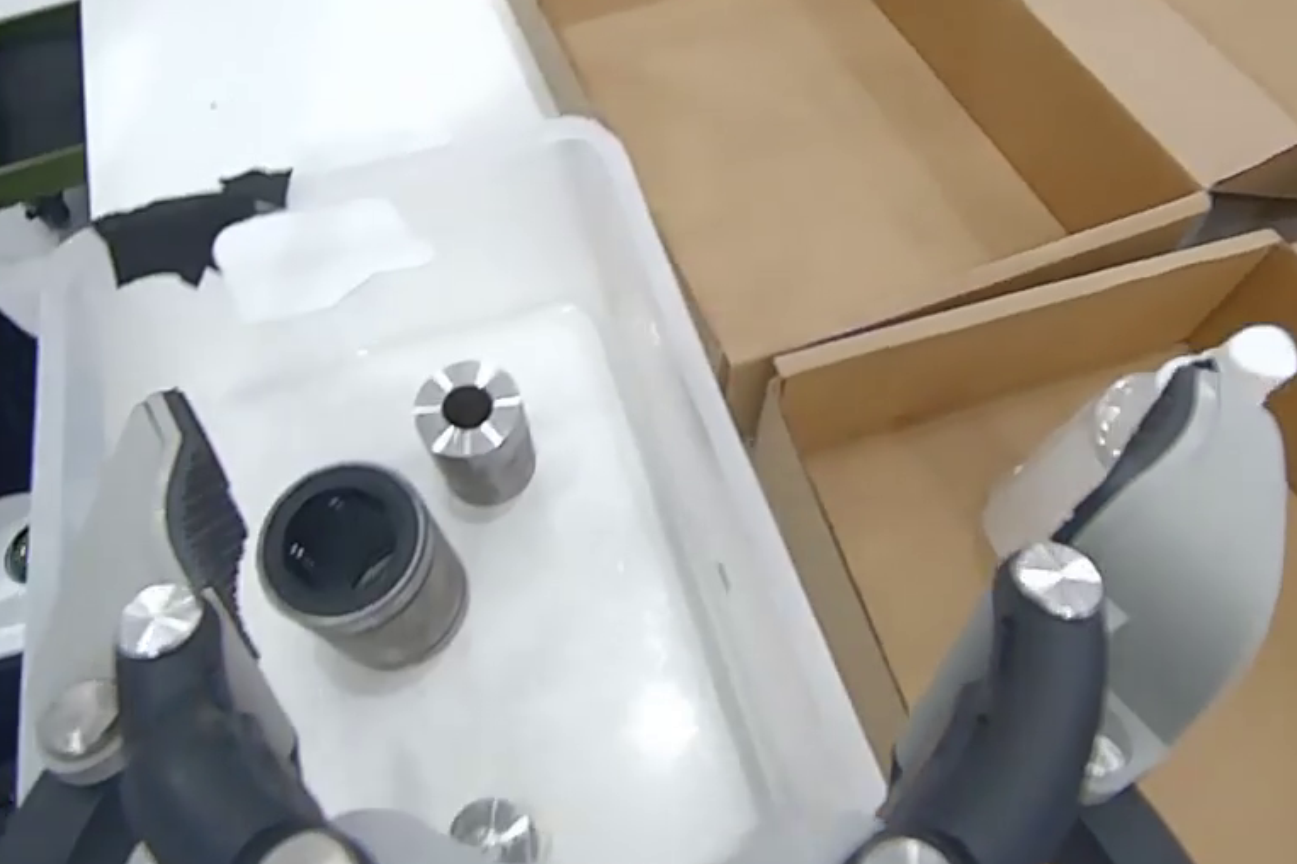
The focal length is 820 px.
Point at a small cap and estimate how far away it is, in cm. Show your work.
Pixel: (495, 825)
Endpoints: (463, 810), (541, 849)
Size in pixels = sqrt((541 - 463)^2 + (849 - 810)^2) = 87 px
Actual size: about 2.7 cm
Depth = focal length * actual size / size in pixels = 820 * 2.7 / 87 = 25.4 cm
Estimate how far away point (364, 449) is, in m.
0.333
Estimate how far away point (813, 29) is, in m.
0.458
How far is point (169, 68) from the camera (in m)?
0.462
